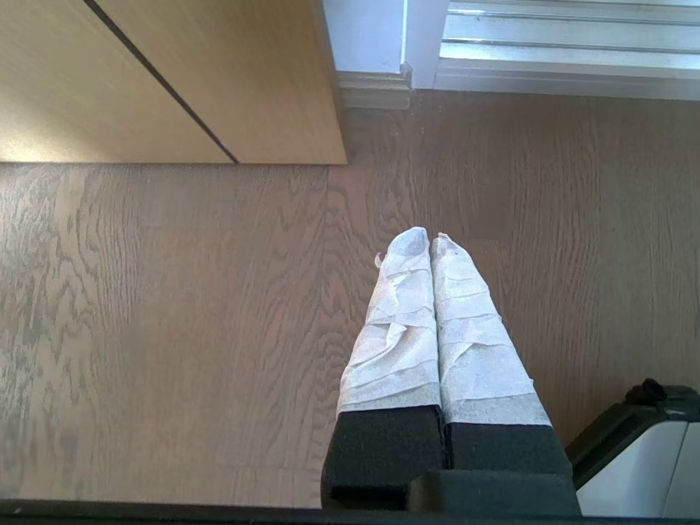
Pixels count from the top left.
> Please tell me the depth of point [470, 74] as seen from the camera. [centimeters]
64.7 cm
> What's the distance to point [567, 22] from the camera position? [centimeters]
61.1 cm
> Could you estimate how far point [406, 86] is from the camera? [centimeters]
63.6 cm
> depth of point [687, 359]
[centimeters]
61.3 cm
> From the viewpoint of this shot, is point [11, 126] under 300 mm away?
nope
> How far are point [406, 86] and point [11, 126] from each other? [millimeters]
478 mm
